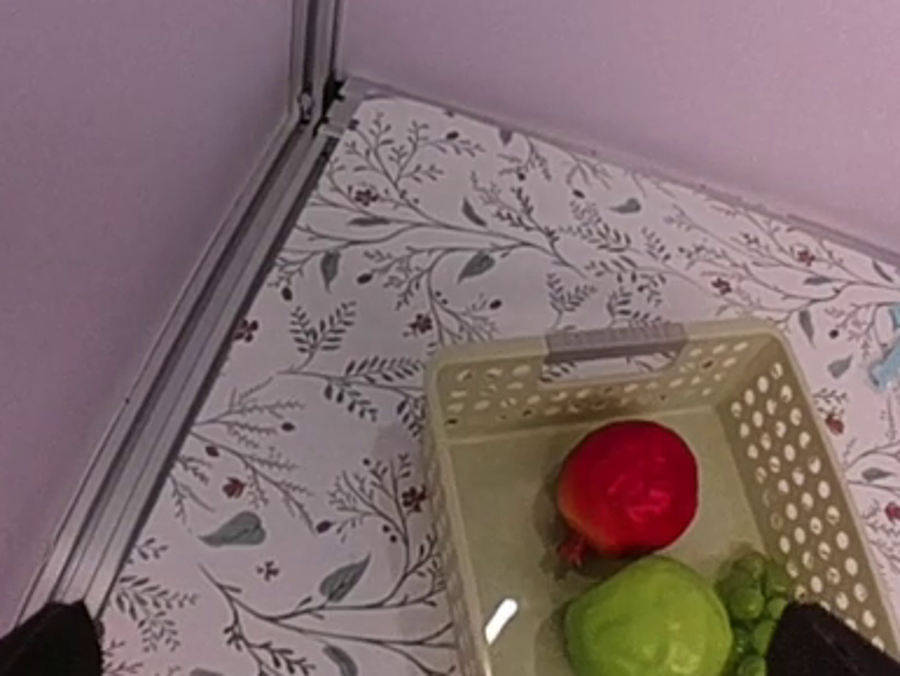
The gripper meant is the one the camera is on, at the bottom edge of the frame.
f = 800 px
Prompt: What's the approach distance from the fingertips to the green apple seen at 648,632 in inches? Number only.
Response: 6.0

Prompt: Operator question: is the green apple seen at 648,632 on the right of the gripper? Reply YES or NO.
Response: YES

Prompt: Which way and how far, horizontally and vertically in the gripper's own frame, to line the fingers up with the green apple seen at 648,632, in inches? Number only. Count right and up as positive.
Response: (3.8, -7.8)

